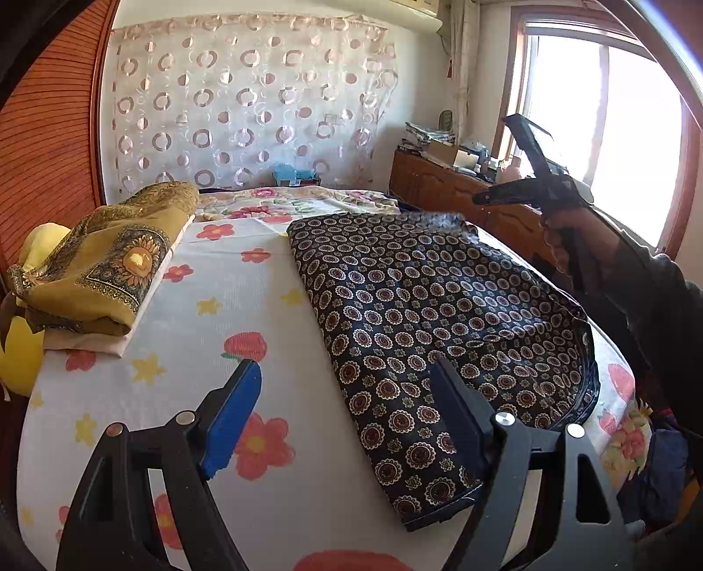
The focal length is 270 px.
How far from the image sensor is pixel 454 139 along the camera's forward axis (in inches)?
69.89

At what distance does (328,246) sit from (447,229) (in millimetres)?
177

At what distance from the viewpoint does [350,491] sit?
11.8cm

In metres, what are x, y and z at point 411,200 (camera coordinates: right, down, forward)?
(0.531, -0.734, 1.991)

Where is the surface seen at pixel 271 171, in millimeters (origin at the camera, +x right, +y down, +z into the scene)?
(-545, -927, 1835)

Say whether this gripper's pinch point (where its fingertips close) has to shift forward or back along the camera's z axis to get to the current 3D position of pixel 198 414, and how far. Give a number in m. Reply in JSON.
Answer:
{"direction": "back", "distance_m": 0.059}

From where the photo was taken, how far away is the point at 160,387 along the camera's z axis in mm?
145

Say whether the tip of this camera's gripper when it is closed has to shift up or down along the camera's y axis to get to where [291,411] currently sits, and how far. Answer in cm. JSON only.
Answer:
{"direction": "down", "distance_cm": 3.7}

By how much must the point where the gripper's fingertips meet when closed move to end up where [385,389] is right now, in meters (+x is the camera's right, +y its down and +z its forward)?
(0.025, 0.023, 0.028)

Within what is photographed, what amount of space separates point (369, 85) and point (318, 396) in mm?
2227

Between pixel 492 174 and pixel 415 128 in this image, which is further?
pixel 415 128

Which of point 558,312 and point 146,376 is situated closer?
point 146,376

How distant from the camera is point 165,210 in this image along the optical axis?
0.830 ft

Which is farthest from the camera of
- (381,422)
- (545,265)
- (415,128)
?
(415,128)

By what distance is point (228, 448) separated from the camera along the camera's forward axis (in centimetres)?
7.3

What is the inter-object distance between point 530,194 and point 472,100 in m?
2.106

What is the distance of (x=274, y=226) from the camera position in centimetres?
36.0

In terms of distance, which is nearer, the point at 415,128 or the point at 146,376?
the point at 146,376

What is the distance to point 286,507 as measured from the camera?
10.5 centimetres

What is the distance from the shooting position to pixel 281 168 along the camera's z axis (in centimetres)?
181.5

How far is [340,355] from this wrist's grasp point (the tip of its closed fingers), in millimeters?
53

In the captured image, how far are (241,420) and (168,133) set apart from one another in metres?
2.096

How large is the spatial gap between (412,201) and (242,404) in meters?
2.118

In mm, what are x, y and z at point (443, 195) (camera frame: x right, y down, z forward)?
(675, -676, 1669)

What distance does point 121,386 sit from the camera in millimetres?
135

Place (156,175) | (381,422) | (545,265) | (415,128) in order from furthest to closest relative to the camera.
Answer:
(415,128) → (156,175) → (545,265) → (381,422)

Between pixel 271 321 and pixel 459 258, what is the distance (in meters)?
0.217
